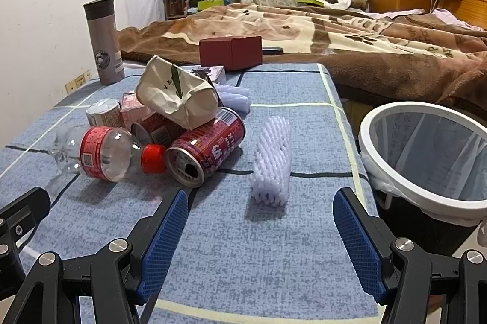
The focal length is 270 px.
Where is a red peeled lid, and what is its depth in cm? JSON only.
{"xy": [153, 153], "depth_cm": 24.0}
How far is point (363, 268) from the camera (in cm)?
7.7
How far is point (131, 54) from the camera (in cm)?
76.1
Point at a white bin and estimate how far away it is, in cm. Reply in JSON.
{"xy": [429, 154], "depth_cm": 38.3}
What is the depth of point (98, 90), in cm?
50.9
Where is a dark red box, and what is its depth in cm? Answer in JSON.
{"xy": [234, 52], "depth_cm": 49.6}
